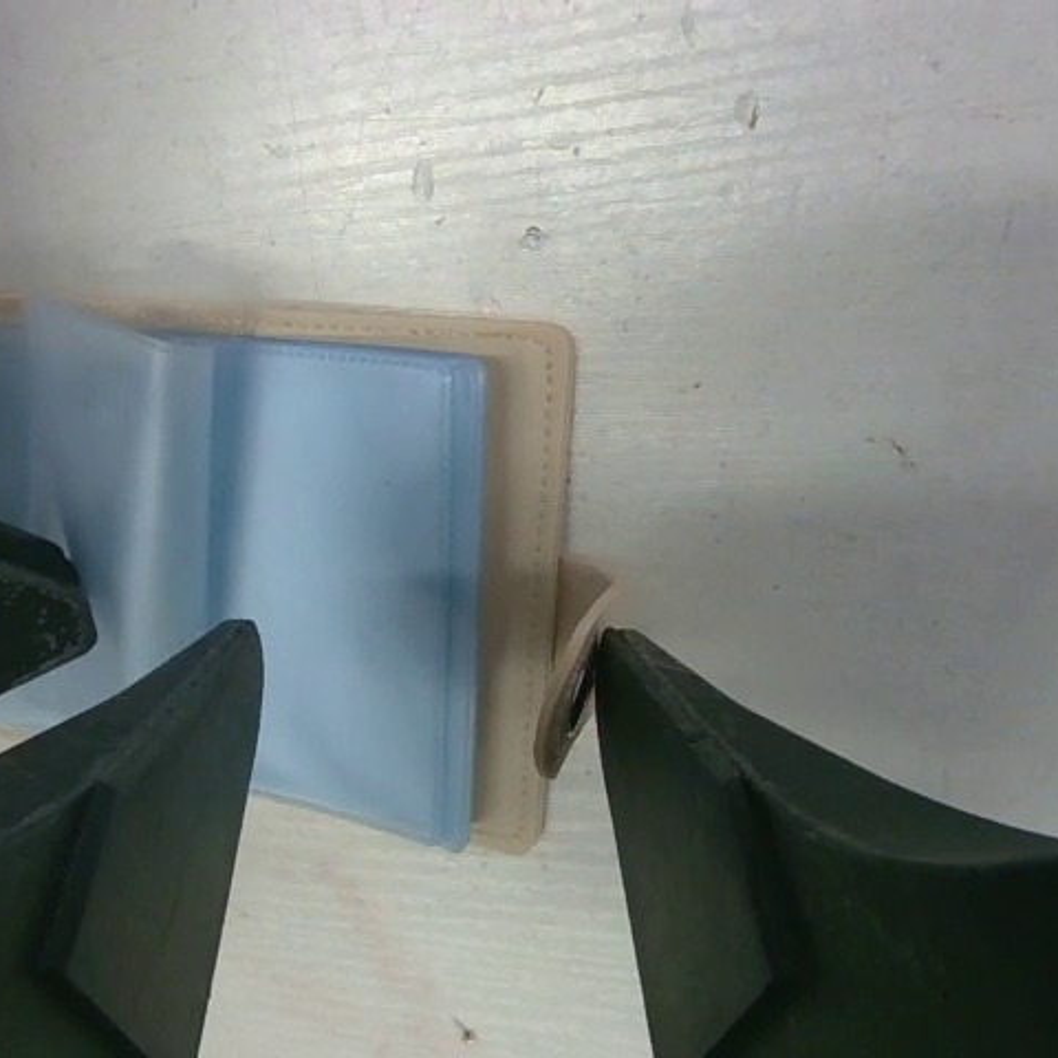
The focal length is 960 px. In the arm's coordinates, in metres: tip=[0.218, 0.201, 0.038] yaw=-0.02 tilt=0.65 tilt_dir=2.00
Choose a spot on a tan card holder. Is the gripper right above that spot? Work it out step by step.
Tan card holder: pixel (545, 589)
Going straight down, the gripper lands at: (476, 583)
Gap right in the picture ≈ 0.012 m
Gap up in the picture ≈ -0.002 m
Picture right, in the arm's axes = (cos(yaw), sin(yaw)) = (cos(-0.02), sin(-0.02)) = (1.000, -0.020)
Picture up, in the arm's axes = (-sin(yaw), cos(yaw)) = (0.020, 1.000)
Move = gap right × picture right + gap up × picture up = 0.012 × (1.000, -0.020) + (-0.002) × (0.020, 1.000) = (0.012, -0.002) m
Target = tip + move = (0.218, 0.201) + (0.012, -0.002) = (0.230, 0.199) m
Distance to move = √(0.012² + (-0.002)²) = 0.012 m
Lined up (within 0.02 m)? 0.012 < 0.02, so yes
